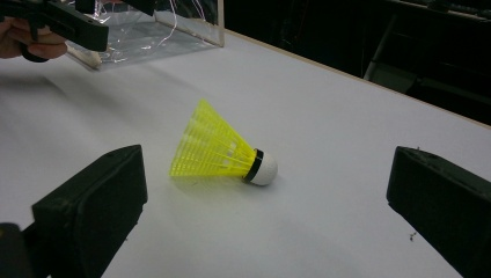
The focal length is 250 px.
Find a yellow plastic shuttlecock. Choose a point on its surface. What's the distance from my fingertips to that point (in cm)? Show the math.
Where the fingertips would meet: at (265, 153), depth ~ 11.2 cm
Yellow plastic shuttlecock: at (213, 153), depth ~ 18.8 cm
Ahead = object depth - fingertip depth = 18.8 - 11.2 = 7.6 cm
Right of the fingertips ~ -3.2 cm
Down from the fingertips ~ 0.4 cm
Total distance = sqrt(ahead**2 + right**2 + down**2) = sqrt(7.6**2 + (-3.2)**2 + 0.4**2) = 8.3 cm
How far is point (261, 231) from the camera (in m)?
0.17
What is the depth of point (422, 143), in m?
0.31
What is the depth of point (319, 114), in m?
0.33
